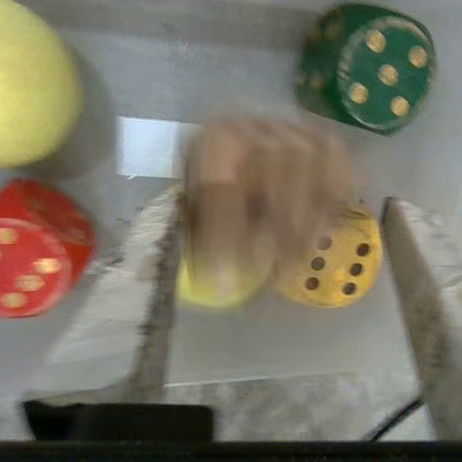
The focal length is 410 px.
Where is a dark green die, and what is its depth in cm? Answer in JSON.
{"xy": [367, 67], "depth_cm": 19.1}
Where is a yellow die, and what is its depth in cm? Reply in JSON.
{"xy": [337, 262], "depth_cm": 21.5}
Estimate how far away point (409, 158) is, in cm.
27.7
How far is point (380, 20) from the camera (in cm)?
18.6
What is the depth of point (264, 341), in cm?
30.1
